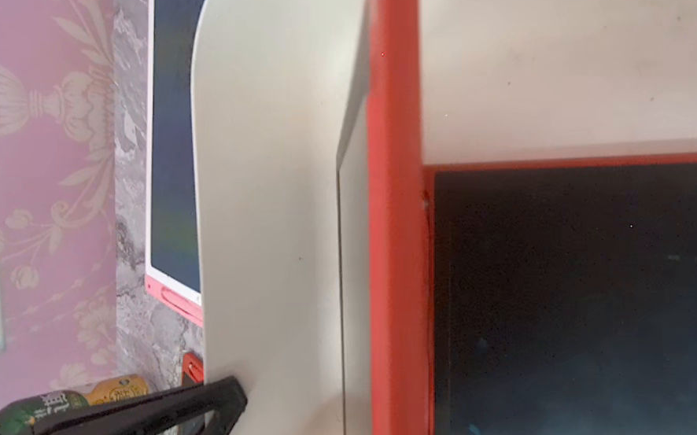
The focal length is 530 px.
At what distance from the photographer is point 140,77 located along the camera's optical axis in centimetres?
47.5

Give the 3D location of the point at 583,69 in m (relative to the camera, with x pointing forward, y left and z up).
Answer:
(0.187, -0.085, 0.049)

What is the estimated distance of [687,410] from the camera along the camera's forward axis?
0.519ft

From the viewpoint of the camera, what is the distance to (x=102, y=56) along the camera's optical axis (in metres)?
0.576

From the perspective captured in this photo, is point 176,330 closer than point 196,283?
No

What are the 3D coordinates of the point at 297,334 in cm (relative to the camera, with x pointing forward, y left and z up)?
(27.5, 2.5, -5.7)

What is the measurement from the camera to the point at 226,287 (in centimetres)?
25.1

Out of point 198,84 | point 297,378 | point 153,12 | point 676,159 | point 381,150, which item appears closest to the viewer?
point 381,150

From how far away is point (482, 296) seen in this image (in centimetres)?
21.3

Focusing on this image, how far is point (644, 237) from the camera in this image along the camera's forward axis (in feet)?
0.546

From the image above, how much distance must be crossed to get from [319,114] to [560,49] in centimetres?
12.9

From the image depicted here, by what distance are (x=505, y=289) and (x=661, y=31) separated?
10.0cm

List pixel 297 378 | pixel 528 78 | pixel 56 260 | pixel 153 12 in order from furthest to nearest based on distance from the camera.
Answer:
pixel 56 260
pixel 153 12
pixel 297 378
pixel 528 78

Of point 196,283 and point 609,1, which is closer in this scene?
point 609,1

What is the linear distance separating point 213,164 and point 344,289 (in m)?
0.087

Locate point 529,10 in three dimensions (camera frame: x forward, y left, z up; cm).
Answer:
(20.2, -7.0, 7.4)

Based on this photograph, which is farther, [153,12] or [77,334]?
[77,334]

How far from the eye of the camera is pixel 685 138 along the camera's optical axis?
0.535 ft

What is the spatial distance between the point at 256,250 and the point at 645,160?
0.173 meters

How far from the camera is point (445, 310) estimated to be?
0.227 m

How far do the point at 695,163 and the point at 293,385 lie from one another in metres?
0.202

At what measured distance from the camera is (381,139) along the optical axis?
63 mm

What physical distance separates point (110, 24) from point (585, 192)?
544mm
